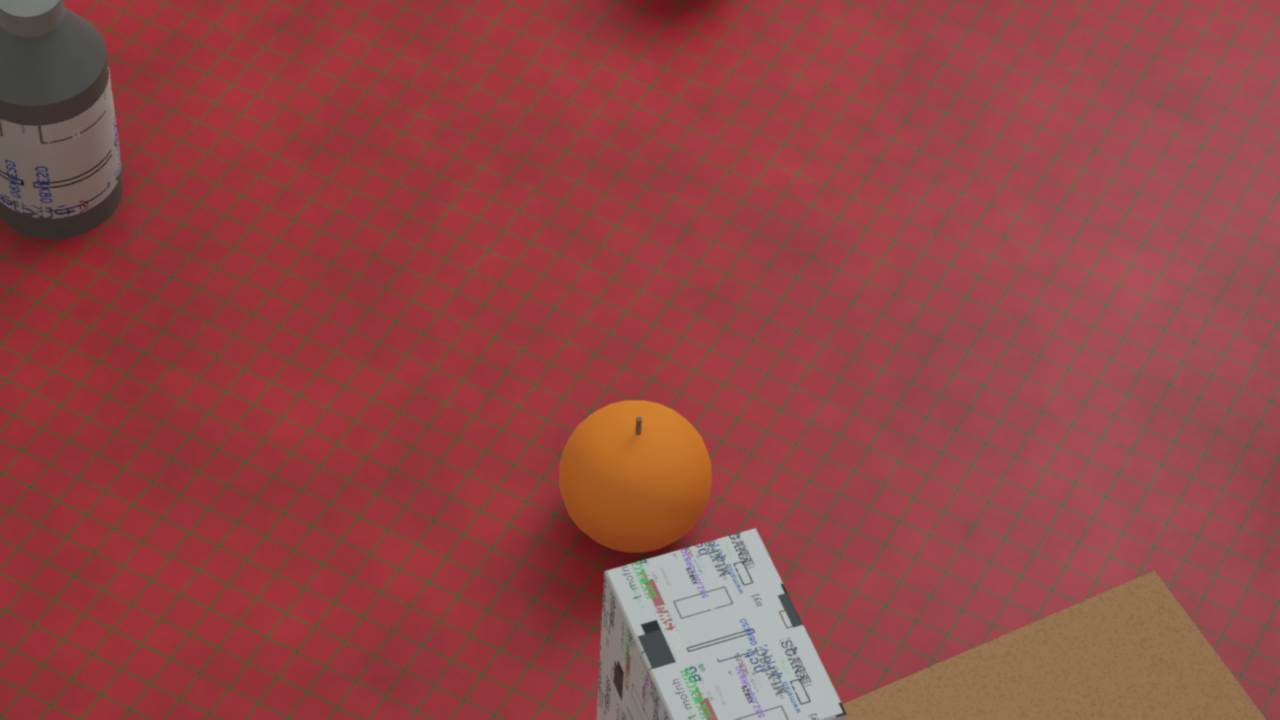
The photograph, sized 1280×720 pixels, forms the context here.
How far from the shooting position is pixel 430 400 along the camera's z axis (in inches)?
58.18

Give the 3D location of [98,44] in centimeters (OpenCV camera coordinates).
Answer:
(-25.0, -14.6, 147.9)

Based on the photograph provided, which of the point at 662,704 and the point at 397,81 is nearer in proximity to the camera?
the point at 662,704

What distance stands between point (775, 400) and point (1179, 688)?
0.798ft

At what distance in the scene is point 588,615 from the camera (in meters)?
1.405

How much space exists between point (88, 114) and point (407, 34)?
20.7 cm

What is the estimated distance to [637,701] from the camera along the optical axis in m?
1.221

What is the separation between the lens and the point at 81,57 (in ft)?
4.809

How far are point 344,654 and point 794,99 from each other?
1.305ft

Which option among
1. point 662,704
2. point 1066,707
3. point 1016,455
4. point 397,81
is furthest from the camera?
point 397,81

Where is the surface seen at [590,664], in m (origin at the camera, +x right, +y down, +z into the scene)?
(-0.021, 0.132, 1.389)

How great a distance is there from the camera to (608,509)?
4.550 feet

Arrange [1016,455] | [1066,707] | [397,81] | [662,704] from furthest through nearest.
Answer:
[397,81] > [1016,455] > [1066,707] > [662,704]

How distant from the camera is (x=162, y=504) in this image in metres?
1.434

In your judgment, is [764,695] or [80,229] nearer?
[764,695]

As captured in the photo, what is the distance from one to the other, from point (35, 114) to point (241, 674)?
0.282 m

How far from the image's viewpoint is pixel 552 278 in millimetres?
1528

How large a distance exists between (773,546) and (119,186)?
369 millimetres

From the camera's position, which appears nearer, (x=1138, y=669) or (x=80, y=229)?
(x=1138, y=669)

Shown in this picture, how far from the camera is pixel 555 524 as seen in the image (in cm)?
143.6

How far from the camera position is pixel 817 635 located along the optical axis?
55.25 inches

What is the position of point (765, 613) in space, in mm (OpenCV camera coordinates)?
(47, 96, 1208)

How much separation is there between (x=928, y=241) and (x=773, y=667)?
40.8 cm
